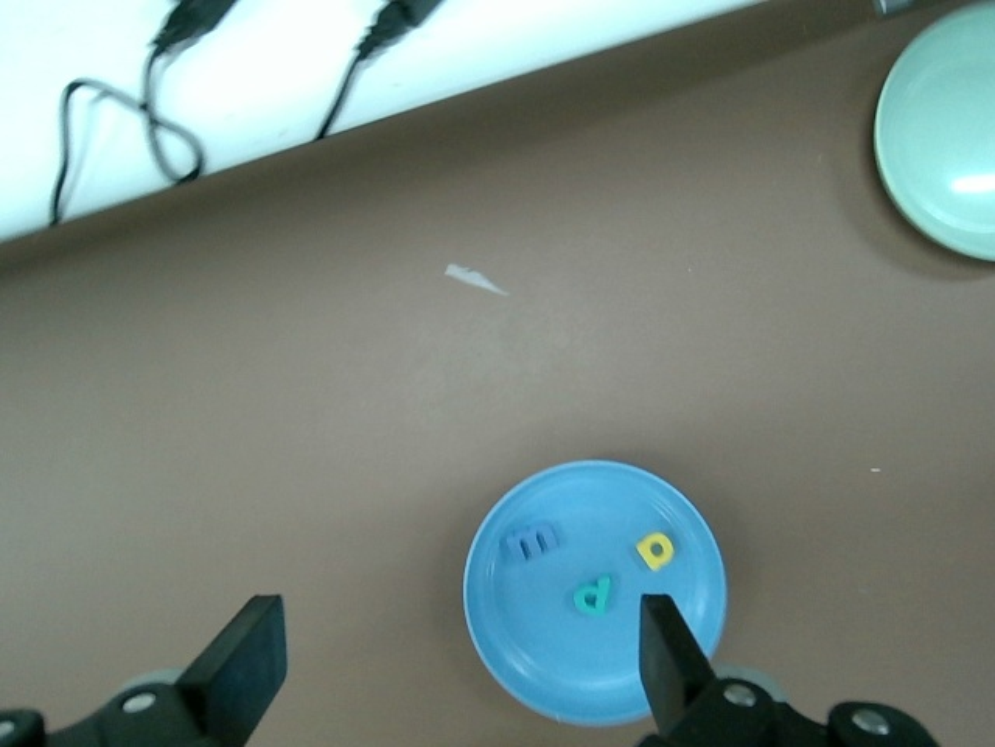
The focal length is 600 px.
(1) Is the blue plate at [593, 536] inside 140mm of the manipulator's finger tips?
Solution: No
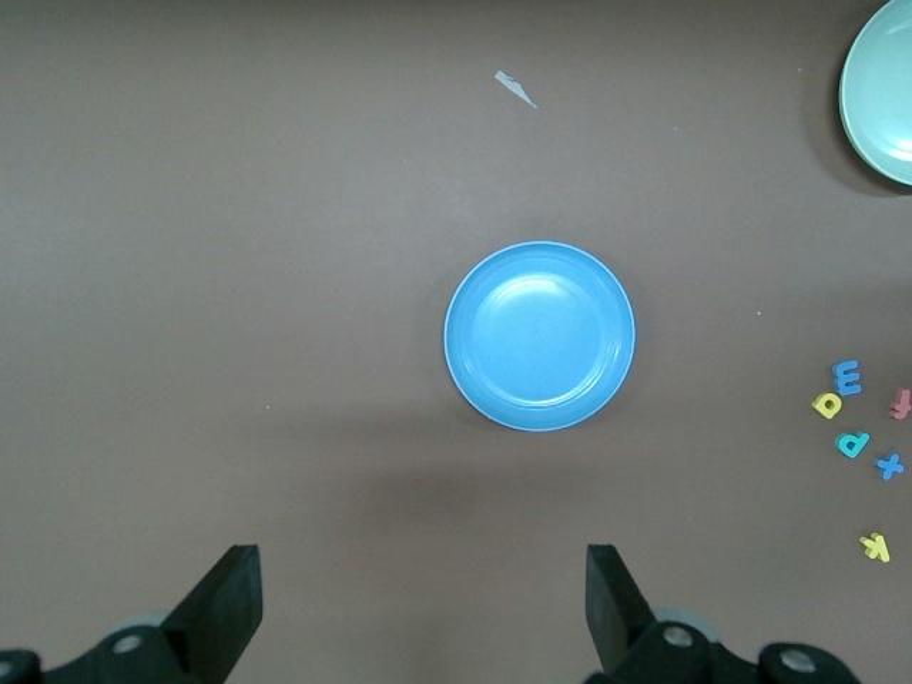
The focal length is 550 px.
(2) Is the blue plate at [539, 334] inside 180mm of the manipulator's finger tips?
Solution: No
